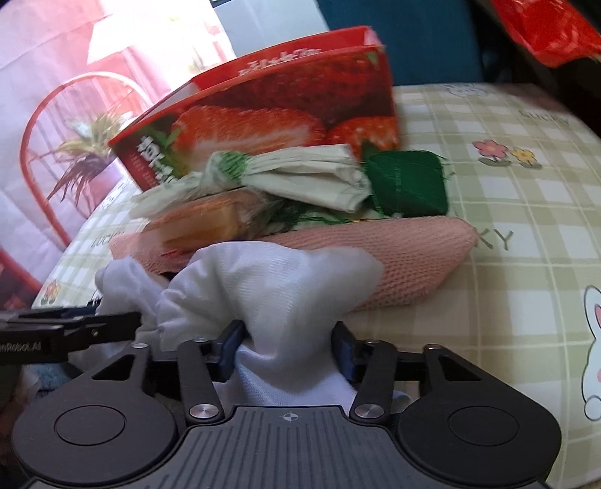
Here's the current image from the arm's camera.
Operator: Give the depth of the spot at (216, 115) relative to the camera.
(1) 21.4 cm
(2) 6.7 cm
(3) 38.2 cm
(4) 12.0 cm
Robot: (1)
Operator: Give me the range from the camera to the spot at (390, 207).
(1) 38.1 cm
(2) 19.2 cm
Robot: (2)
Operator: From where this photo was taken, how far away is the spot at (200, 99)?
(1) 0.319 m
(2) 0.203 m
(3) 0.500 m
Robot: (2)
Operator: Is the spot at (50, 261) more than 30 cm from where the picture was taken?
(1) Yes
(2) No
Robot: (1)
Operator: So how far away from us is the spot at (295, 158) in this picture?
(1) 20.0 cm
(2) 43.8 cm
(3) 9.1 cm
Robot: (1)
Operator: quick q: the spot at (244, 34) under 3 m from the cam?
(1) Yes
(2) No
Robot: (1)
